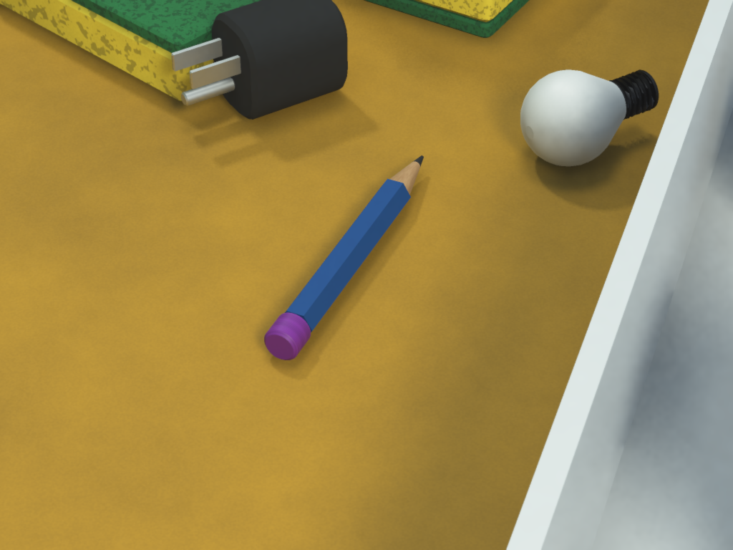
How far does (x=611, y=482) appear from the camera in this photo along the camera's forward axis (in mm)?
465

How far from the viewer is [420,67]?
62.9cm

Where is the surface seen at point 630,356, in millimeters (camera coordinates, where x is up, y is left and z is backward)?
(-20, -66, -445)

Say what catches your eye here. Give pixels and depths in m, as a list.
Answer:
- bulb (581, 113): 0.562 m

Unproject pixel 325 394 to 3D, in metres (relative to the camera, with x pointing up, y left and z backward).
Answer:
(-0.033, 0.011, -0.499)

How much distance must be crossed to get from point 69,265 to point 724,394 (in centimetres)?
19.9

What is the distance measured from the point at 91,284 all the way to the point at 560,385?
14.4 cm

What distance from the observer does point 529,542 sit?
0.356 metres

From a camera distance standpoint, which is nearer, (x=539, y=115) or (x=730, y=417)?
(x=730, y=417)

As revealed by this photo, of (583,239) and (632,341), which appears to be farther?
(583,239)

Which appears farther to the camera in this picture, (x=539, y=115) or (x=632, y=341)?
(x=539, y=115)

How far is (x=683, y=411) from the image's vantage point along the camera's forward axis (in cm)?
48.9

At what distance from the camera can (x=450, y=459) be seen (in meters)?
0.479

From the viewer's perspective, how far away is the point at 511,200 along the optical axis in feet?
1.867

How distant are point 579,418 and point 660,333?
0.136 m

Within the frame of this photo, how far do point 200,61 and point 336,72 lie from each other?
0.151 feet

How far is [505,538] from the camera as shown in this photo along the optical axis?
0.457 metres

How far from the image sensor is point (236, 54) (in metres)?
0.589
